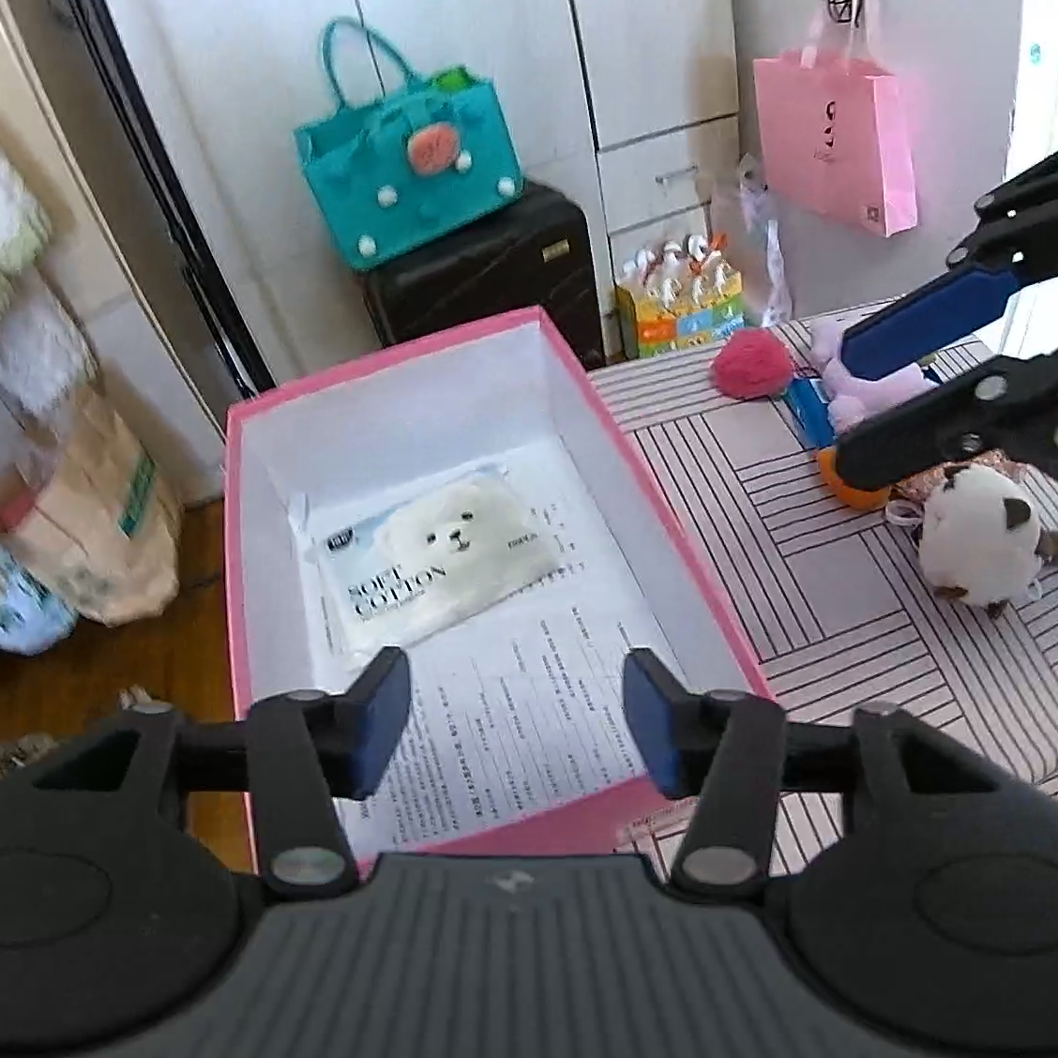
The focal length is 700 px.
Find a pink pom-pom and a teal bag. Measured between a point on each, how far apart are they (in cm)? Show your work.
Pink pom-pom: pixel (750, 364), depth ≈ 46.9 cm
Teal bag: pixel (408, 167), depth ≈ 88.6 cm
Offset across the image ≈ 47.9 cm
Depth offset = 88.6 - 46.9 = 41.7 cm
Total distance = √(offset across the image² + depth offset²) = √(47.9² + 41.7²) = 63.5 cm
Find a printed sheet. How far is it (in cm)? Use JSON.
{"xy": [535, 711], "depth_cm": 36.0}
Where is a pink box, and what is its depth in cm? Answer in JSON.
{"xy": [595, 412], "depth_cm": 36.2}
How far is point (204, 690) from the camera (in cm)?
116.9
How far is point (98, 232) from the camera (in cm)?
99.0
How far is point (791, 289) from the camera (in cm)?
136.7
